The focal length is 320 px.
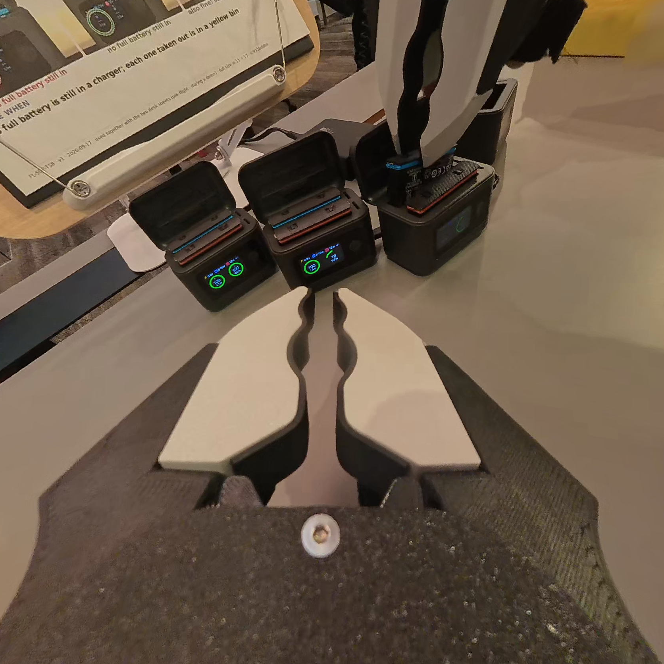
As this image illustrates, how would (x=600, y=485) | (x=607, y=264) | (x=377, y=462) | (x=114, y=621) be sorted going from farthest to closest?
(x=607, y=264)
(x=600, y=485)
(x=377, y=462)
(x=114, y=621)

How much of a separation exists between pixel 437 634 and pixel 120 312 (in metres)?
0.347

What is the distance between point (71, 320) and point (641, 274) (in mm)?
470

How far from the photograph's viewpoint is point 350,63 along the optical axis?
270.4 centimetres

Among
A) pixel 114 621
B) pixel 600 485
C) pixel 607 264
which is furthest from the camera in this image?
pixel 607 264

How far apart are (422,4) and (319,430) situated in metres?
0.223

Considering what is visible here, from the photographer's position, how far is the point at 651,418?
0.510ft

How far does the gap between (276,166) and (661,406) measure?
26.3 cm

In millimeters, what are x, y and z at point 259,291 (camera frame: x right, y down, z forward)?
(-64, -36, 275)

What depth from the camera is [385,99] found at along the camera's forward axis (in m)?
0.185

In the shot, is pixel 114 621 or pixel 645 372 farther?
pixel 645 372

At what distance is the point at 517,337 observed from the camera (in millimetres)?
194

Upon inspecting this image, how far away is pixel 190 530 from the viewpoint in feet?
0.166

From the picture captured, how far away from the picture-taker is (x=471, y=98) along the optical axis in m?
0.154

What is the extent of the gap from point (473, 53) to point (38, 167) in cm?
28.4

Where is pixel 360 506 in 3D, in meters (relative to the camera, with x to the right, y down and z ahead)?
(0.014, 0.086, 0.165)

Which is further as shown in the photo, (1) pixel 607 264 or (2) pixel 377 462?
(1) pixel 607 264

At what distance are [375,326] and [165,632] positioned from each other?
0.265 ft

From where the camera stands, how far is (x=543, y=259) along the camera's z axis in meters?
0.221

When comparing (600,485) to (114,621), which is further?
(600,485)

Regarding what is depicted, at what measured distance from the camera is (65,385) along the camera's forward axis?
0.267 metres

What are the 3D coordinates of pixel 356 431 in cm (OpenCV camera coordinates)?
(0.5, 2.1, 7.1)

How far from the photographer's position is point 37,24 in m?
0.205
